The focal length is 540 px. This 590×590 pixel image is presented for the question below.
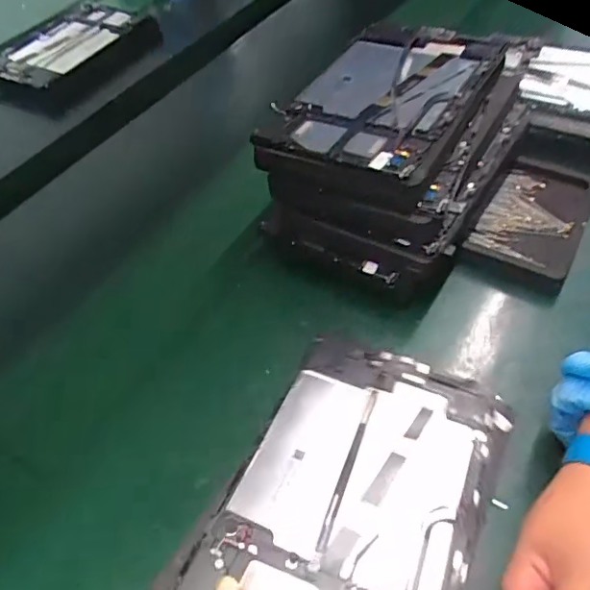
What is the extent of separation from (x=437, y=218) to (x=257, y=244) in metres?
0.19

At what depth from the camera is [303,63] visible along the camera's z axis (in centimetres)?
109.5

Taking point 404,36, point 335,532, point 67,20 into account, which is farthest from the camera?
point 67,20

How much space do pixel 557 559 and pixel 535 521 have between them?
0.092 feet

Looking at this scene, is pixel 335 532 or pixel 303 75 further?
pixel 303 75

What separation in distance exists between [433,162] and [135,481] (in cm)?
33.8

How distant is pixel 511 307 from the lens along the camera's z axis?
486mm

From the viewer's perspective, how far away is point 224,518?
328 millimetres

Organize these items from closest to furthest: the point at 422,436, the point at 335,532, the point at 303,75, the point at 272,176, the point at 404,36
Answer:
the point at 335,532 < the point at 422,436 < the point at 272,176 < the point at 404,36 < the point at 303,75

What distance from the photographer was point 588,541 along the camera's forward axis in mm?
285

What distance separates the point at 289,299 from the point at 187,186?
0.63 metres

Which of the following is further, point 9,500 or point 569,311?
point 569,311

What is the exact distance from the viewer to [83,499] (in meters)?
0.40

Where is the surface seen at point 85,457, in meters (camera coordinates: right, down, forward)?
(-0.163, 0.127, 0.421)

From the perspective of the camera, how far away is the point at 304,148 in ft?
1.48

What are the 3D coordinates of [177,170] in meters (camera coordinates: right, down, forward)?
(-0.218, -0.230, 0.999)

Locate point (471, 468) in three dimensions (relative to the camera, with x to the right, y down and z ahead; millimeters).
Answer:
(120, 118, 367)

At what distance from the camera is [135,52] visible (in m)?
0.92

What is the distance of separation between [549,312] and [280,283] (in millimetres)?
240

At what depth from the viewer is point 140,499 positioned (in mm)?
404

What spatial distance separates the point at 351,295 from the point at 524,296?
15.6 centimetres

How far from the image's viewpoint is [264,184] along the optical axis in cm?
56.1

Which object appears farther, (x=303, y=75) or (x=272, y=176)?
(x=303, y=75)
